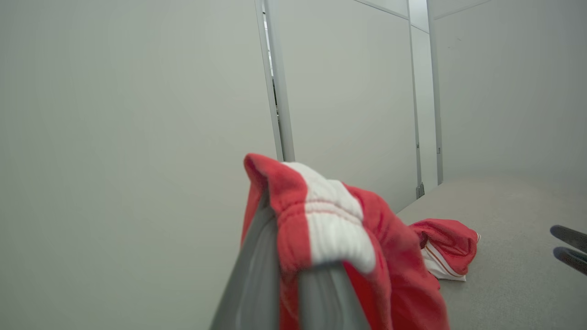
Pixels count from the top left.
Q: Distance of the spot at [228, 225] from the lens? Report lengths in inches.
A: It's about 25.6 in away.
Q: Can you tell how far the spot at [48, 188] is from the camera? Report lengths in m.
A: Close to 0.402 m.
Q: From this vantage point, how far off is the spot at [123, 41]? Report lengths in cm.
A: That's 47.2 cm.
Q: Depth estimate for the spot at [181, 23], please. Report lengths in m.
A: Close to 0.547 m.
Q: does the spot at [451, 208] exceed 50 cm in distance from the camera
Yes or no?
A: yes
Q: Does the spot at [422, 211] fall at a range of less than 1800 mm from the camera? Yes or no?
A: yes
